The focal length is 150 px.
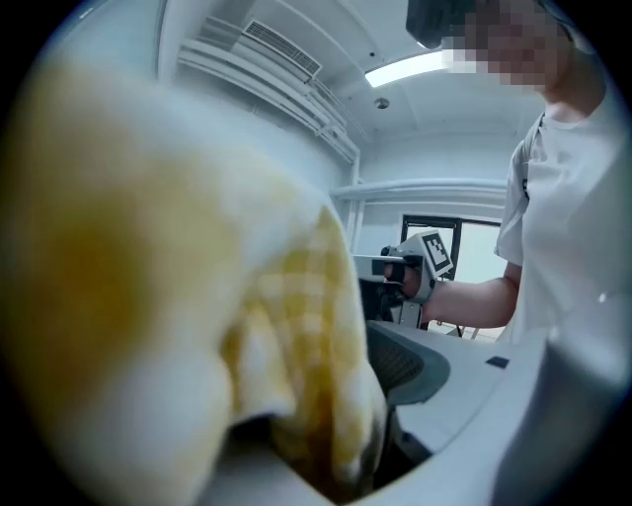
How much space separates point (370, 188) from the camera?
223.0 cm

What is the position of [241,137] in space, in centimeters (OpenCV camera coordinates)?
(-93.1, -140.1, 145.7)

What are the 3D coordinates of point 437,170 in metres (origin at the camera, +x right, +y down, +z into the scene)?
(1.883, -1.266, 1.780)

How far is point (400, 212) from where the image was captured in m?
2.364

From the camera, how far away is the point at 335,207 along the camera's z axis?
283.6 centimetres

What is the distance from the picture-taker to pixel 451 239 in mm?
1869

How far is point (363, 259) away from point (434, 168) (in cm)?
276.7

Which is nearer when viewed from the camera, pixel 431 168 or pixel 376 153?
pixel 431 168

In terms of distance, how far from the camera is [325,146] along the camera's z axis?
2465 mm

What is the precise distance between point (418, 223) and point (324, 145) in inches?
86.37

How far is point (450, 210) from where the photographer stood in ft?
6.013

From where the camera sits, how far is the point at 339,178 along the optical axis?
2854 mm

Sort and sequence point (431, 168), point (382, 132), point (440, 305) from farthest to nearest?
point (382, 132) > point (431, 168) > point (440, 305)

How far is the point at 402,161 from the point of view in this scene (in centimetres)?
216.1

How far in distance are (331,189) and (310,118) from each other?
129.0cm

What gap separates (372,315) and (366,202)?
9.472 ft

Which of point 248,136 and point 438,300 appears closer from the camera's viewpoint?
point 438,300
